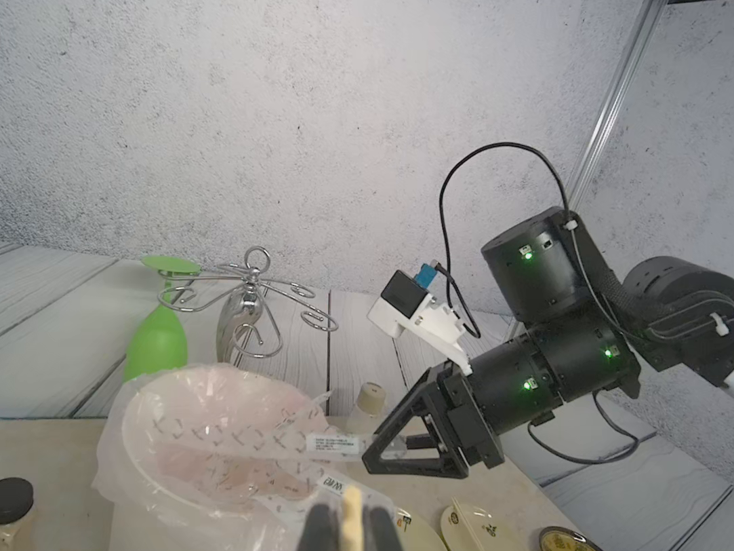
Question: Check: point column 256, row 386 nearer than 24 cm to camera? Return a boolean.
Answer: false

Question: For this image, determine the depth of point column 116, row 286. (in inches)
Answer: roughly 25.2 in

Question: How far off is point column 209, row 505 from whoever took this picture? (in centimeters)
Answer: roughly 31.7 cm

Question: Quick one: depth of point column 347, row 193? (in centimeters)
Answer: roughly 78.5 cm

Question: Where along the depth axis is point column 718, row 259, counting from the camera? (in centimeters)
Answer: roughly 82.6 cm

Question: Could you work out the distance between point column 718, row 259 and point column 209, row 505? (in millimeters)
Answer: roughly 892 mm

